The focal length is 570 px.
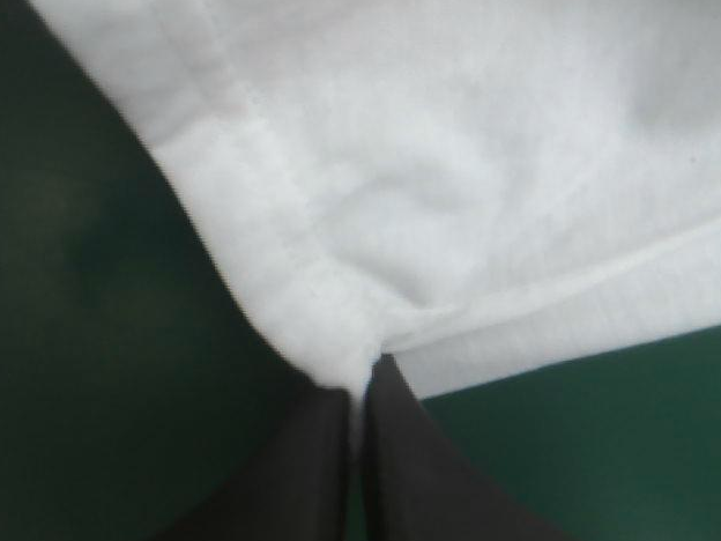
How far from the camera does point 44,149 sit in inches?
3.64

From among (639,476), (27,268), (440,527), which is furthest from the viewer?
(639,476)

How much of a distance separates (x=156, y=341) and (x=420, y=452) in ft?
0.184

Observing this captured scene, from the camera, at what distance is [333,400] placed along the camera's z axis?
9.6 centimetres

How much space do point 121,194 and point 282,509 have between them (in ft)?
0.193

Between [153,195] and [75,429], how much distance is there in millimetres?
54

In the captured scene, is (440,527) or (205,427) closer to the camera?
(440,527)

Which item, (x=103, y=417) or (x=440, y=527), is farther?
(x=103, y=417)

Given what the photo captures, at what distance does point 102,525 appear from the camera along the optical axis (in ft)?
0.427

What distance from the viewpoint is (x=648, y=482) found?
131 millimetres

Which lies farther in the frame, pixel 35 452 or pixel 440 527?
pixel 35 452

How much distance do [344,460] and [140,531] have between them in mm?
62

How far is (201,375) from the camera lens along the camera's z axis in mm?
113

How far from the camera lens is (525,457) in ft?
0.417

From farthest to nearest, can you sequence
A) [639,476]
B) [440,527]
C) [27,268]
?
1. [639,476]
2. [27,268]
3. [440,527]

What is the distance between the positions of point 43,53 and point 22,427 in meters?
0.074

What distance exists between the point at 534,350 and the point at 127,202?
3.27 inches

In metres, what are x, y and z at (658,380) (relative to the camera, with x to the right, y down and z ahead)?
(0.061, 0.023, 0.120)

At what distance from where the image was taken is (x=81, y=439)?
119 millimetres

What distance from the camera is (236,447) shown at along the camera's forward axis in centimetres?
12.2

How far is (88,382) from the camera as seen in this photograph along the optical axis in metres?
0.113

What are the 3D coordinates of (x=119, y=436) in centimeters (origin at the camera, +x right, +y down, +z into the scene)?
(-4.9, 3.4, 11.9)

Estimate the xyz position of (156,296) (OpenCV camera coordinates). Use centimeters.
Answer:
(-3.7, 0.5, 10.5)
